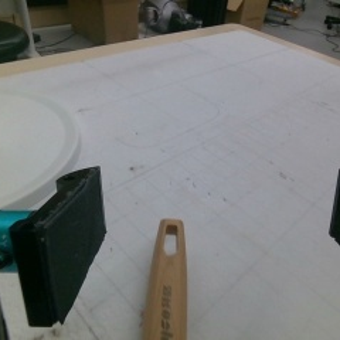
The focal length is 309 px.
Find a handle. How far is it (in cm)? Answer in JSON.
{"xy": [167, 284], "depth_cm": 17.7}
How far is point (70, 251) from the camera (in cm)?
7.5
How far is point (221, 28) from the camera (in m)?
0.691
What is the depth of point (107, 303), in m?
0.189
